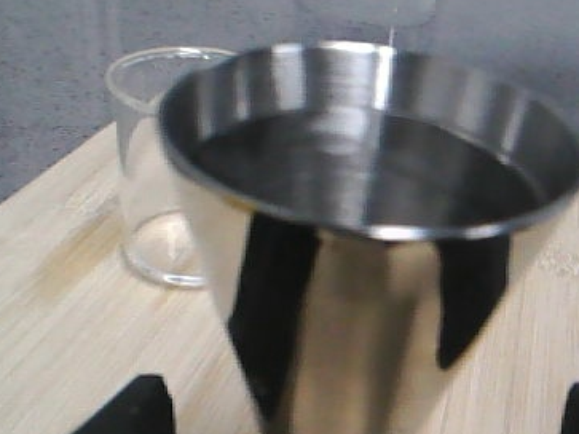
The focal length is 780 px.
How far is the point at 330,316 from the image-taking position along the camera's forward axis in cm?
7.6

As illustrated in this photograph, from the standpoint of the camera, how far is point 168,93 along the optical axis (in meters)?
0.090

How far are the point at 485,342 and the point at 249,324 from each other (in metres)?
0.164

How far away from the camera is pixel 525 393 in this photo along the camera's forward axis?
214 mm

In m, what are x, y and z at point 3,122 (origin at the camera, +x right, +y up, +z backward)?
(-0.127, 0.043, -0.371)

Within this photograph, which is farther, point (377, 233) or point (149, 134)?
point (149, 134)

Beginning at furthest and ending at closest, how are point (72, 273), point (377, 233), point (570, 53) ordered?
1. point (570, 53)
2. point (72, 273)
3. point (377, 233)

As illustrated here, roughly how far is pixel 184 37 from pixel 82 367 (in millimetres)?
301

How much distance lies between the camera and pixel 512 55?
19.68 inches

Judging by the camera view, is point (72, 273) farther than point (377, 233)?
Yes

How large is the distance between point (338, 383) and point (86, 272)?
0.181 m

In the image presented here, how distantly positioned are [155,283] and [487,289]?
0.184 metres

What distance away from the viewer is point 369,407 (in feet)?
0.285

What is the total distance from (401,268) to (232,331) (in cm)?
2.4

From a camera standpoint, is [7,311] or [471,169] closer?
[471,169]

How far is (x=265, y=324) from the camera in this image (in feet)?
0.264

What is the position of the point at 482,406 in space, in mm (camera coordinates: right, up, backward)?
(52, -51, -209)

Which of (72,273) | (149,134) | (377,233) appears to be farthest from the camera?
(72,273)

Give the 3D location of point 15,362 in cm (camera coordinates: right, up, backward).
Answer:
(-7.1, -3.8, -21.8)

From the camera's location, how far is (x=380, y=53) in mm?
103

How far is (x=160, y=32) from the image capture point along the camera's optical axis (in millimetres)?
482

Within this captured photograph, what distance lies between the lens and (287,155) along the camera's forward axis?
102 millimetres

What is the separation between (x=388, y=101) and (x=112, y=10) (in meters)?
0.440
